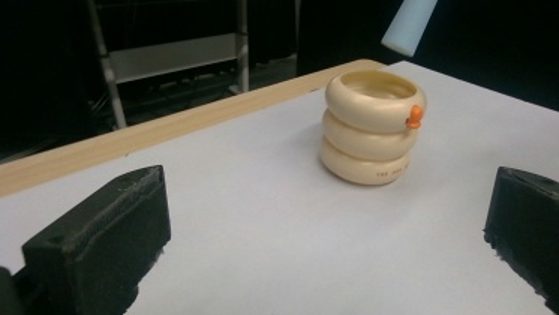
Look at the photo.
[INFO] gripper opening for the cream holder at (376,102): 3.8 in
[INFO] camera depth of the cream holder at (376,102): 11.7 in
